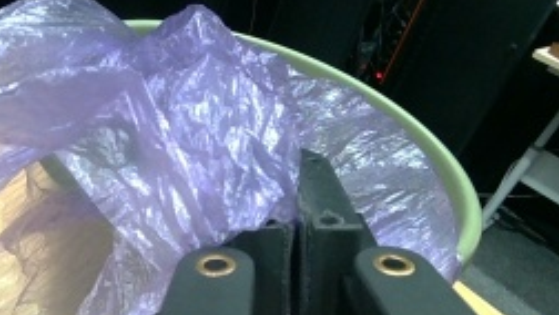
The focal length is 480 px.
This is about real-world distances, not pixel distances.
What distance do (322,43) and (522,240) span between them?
1140 millimetres

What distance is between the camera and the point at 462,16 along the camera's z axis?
5.923 feet

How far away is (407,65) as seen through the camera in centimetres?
207.8

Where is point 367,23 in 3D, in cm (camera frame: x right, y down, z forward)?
(35.2, -54.8, 199.4)

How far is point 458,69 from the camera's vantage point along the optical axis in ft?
5.87

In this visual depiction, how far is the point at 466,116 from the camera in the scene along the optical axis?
1.73 metres

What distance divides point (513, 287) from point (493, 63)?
0.76 m

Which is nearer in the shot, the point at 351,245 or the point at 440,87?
the point at 351,245

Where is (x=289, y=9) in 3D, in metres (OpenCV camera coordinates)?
(0.032, -0.511, 1.668)

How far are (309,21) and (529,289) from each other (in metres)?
1.19

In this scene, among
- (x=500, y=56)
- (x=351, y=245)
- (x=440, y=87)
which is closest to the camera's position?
(x=351, y=245)

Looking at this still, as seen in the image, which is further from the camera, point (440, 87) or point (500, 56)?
point (440, 87)

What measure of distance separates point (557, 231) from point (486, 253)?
1.247 feet

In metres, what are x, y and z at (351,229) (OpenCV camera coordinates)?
(0.011, 0.012, 0.080)

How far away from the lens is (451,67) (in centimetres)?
182.3

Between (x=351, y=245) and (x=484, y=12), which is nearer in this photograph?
(x=351, y=245)

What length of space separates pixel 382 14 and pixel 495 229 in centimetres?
97.9

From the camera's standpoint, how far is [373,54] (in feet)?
6.79

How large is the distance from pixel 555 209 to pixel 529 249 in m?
0.19

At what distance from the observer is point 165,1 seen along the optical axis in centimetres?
149.5

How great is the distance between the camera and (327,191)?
0.09m

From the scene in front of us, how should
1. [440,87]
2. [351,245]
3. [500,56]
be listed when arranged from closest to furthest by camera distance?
[351,245], [500,56], [440,87]

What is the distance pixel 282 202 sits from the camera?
0.301ft
